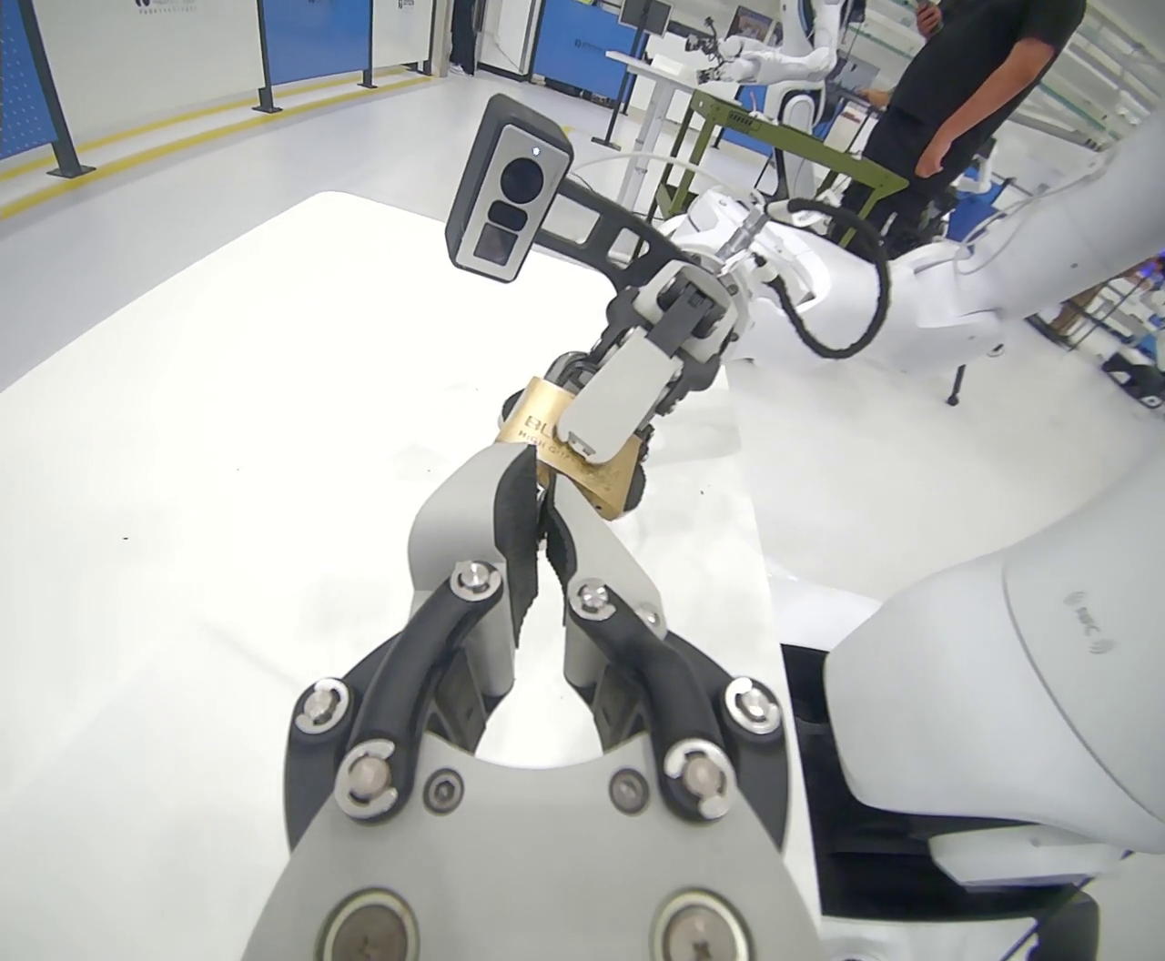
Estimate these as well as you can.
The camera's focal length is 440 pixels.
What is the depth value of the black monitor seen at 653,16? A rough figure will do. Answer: It's about 319cm away.
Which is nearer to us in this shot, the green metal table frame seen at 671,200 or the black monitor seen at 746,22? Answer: I'd say the green metal table frame.
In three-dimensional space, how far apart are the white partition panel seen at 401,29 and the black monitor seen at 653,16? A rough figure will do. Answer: The distance is about 209cm.
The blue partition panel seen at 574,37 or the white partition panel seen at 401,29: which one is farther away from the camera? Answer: Looks like the blue partition panel.
